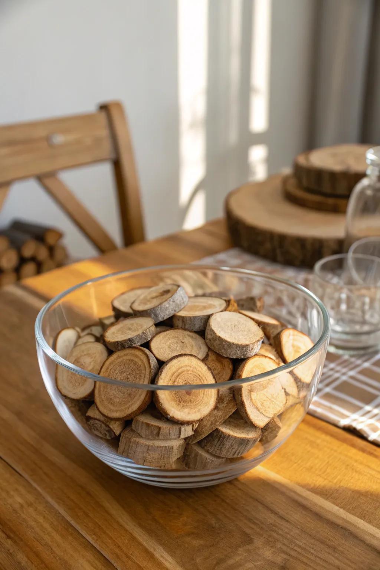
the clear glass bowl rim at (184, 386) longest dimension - 0.253 meters
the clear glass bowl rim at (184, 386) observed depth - 0.733 meters
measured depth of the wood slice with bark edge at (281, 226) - 1.287 meters
